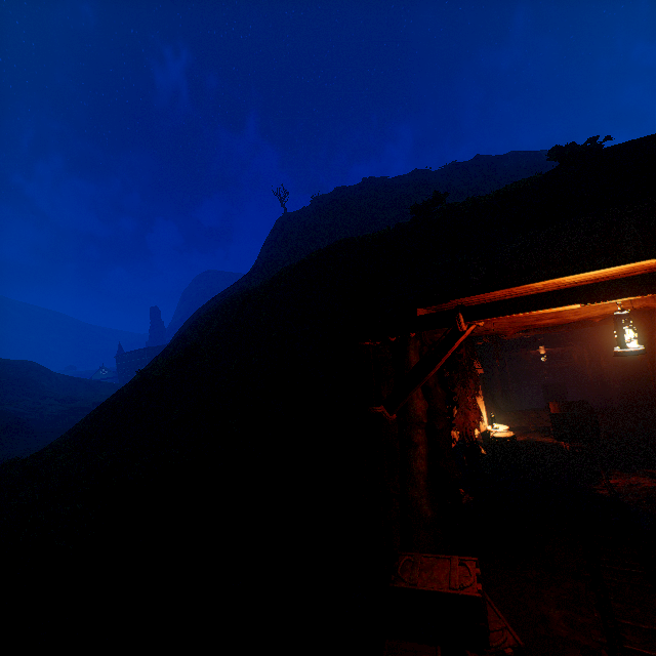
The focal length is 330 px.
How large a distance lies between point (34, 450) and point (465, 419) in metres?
33.8

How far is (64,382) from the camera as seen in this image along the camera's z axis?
60.3m

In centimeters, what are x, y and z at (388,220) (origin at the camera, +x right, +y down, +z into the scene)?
(582, -1023, 3131)

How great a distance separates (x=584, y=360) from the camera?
18.3 metres

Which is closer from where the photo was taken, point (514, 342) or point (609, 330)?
point (609, 330)

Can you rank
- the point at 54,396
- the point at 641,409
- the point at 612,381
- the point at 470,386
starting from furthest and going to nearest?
the point at 54,396 > the point at 612,381 > the point at 641,409 > the point at 470,386

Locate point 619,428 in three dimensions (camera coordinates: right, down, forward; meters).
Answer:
(9.86, 3.41, 11.09)

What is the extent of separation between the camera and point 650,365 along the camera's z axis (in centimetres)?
823

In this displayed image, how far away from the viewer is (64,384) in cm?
5975

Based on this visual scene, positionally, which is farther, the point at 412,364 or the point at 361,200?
the point at 361,200

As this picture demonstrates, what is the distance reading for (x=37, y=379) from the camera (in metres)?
51.6

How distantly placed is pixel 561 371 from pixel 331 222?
80.1ft

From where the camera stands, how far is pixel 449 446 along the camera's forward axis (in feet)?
21.1

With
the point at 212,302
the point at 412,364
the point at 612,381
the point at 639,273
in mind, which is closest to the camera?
the point at 639,273

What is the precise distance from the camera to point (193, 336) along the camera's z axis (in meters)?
16.6

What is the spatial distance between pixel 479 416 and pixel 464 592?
15.3 feet

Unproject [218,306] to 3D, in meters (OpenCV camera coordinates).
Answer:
(-5.85, -1.13, 17.56)

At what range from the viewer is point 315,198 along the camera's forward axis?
38.7m

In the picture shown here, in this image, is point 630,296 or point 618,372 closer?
point 630,296

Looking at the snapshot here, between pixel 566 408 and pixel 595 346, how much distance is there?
8.40m

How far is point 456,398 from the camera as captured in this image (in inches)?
317

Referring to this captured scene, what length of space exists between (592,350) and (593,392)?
3183mm

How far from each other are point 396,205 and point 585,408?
27.6m
